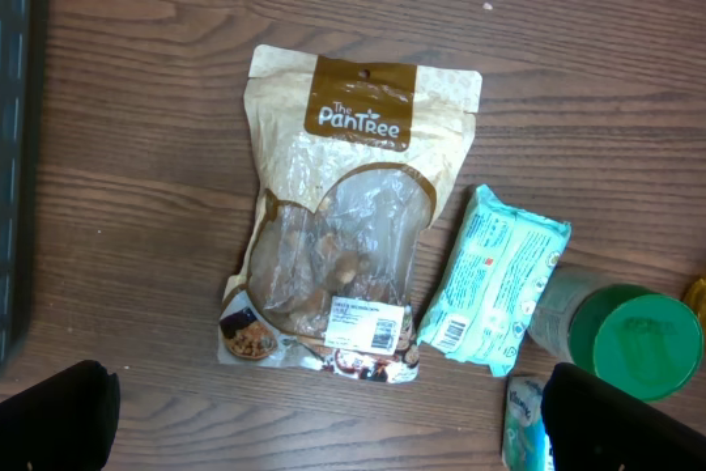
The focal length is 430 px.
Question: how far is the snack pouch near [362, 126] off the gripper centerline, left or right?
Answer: Right: 30 mm

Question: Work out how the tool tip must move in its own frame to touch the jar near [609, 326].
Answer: Right: 169 mm; down: 81 mm; forward: 125 mm

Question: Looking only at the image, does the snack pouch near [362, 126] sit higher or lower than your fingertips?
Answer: Higher

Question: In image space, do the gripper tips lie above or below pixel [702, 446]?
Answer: Above

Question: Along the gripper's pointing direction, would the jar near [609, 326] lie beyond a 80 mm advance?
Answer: Yes

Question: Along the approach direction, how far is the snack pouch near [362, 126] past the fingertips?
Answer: 211 mm

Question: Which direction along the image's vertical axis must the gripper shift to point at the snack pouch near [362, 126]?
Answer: Up

